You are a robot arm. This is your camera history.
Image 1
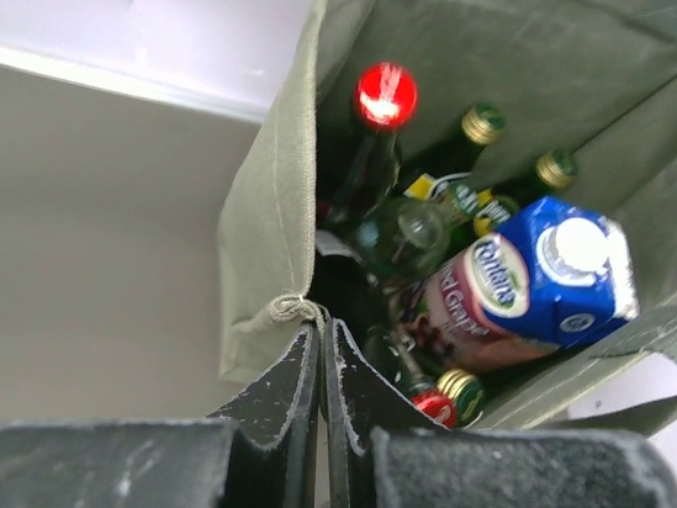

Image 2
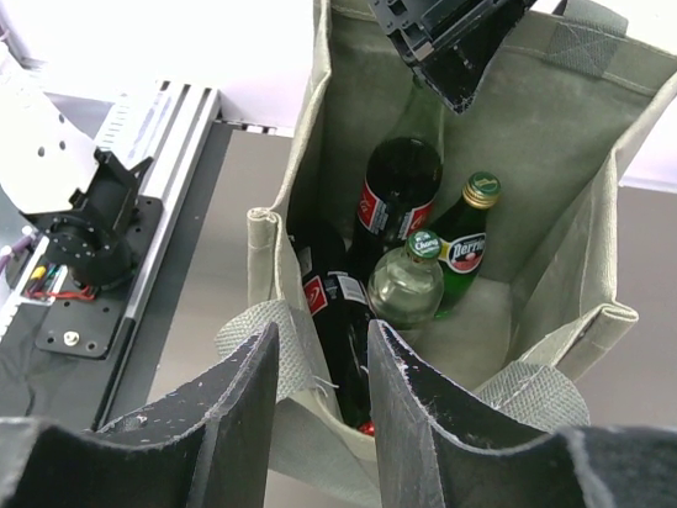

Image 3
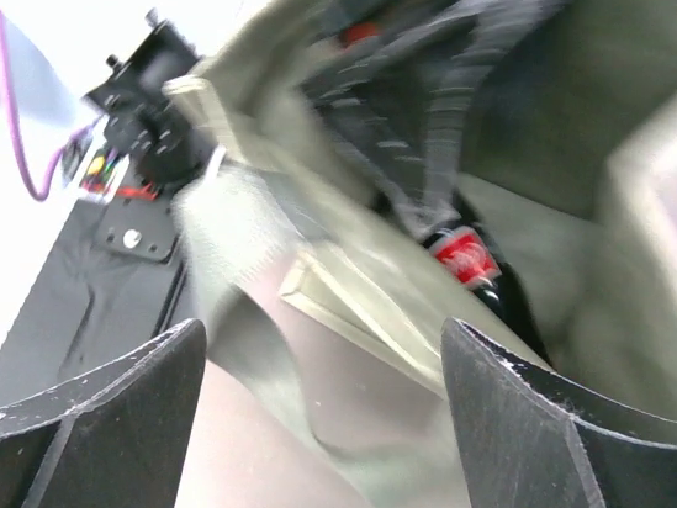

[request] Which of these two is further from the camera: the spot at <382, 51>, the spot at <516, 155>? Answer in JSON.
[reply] {"result": "spot at <516, 155>"}
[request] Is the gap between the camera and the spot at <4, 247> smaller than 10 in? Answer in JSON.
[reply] {"result": false}
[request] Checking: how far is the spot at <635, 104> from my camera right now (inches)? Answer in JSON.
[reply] {"result_in": 11.7}
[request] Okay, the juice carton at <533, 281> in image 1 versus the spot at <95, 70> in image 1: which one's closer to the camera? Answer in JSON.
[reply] {"result": "juice carton at <533, 281> in image 1"}
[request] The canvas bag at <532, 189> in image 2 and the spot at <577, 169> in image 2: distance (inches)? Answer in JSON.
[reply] {"result_in": 1.6}
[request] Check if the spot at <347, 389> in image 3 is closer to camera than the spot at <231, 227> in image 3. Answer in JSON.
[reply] {"result": false}
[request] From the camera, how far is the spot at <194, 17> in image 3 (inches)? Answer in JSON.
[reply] {"result_in": 22.4}
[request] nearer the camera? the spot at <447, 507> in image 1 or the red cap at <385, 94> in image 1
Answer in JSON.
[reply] {"result": "spot at <447, 507> in image 1"}
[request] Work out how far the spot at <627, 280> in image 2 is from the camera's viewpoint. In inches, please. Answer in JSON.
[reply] {"result_in": 22.6}
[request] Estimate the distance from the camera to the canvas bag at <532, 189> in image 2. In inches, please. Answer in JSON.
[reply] {"result_in": 16.1}
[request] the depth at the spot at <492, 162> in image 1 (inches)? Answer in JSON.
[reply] {"result_in": 15.7}
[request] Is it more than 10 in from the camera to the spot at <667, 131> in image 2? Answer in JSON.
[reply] {"result": true}
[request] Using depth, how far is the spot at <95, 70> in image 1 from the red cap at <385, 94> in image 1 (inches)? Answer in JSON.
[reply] {"result_in": 13.6}
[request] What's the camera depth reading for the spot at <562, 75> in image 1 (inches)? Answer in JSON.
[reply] {"result_in": 13.2}
